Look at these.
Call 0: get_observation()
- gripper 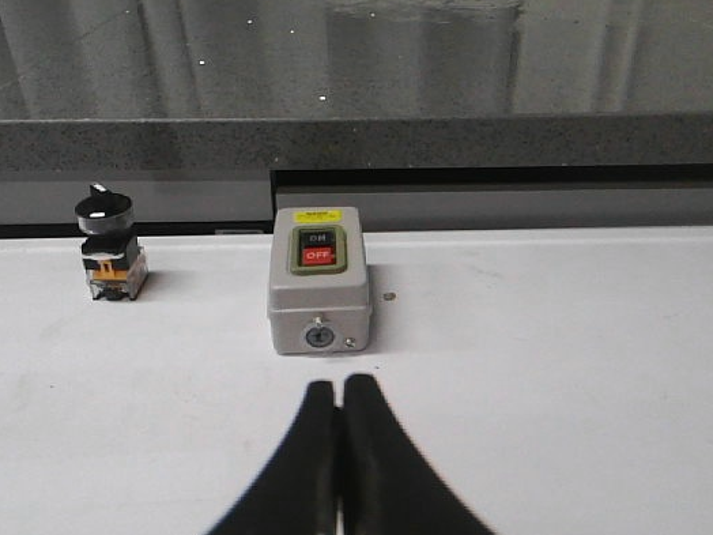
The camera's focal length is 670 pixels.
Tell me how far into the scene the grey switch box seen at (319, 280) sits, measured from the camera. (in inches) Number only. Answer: 14.8
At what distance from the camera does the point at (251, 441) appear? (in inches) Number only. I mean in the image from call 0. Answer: 13.3
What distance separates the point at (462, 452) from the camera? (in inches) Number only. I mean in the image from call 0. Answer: 13.1
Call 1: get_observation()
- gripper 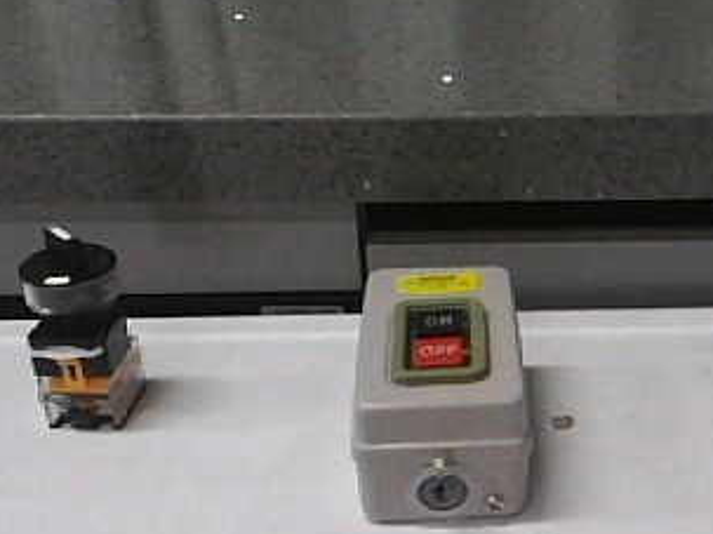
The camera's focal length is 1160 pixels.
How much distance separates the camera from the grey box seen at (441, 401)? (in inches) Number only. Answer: 14.5
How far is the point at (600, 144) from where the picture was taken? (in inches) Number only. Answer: 18.6
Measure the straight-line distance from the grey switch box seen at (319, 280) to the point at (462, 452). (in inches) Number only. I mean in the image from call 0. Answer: 4.7
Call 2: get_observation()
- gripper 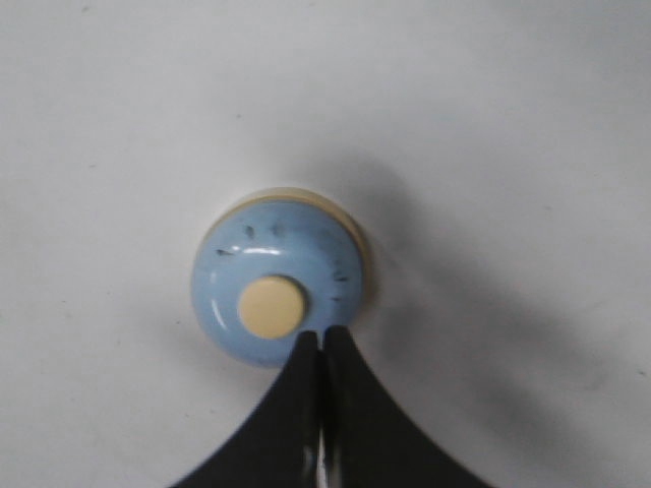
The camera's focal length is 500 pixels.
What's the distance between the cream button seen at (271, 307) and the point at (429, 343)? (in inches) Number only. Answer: 3.0
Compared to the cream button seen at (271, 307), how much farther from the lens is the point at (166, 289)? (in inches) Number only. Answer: 1.6
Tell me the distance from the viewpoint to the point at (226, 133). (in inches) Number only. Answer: 7.0
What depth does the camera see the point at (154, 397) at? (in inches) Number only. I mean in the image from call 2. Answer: 7.8
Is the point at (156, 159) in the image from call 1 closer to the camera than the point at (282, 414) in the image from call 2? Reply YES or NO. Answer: NO
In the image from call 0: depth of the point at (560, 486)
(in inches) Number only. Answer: 12.4
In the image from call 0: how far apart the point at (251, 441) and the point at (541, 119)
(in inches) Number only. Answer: 11.6
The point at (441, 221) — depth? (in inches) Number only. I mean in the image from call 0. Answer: 20.9
